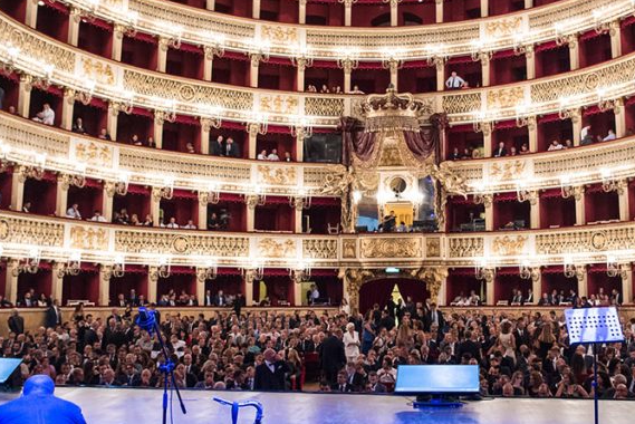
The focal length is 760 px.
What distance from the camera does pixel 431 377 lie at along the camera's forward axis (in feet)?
39.0

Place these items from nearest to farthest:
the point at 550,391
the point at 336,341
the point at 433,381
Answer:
the point at 433,381, the point at 550,391, the point at 336,341

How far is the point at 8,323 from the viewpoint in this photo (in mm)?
25224

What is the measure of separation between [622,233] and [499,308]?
581 cm

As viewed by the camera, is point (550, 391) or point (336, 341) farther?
point (336, 341)

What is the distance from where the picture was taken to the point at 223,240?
33128 mm

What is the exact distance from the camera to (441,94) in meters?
34.5

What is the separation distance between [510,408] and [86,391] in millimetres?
7947

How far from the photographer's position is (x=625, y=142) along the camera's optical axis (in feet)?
92.4

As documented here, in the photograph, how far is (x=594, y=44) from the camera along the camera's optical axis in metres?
31.8

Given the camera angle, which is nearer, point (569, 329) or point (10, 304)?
point (569, 329)

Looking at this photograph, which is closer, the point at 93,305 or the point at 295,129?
the point at 93,305

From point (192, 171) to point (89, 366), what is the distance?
1711 cm

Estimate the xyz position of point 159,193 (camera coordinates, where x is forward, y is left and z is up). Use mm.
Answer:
(32601, 6472, 794)

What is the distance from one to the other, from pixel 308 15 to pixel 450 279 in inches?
577

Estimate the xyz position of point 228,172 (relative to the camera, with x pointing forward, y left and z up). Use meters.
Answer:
(34.05, 3.84, 1.76)

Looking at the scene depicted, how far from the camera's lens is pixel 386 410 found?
1180cm

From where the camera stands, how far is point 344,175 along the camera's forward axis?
112 feet

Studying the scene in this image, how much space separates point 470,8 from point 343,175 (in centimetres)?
1047

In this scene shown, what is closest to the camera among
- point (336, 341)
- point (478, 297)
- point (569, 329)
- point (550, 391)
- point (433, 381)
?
point (569, 329)

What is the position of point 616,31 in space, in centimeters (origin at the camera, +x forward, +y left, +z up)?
(2953, -1216, 734)

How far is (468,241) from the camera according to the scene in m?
32.3

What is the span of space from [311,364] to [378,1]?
2153 cm
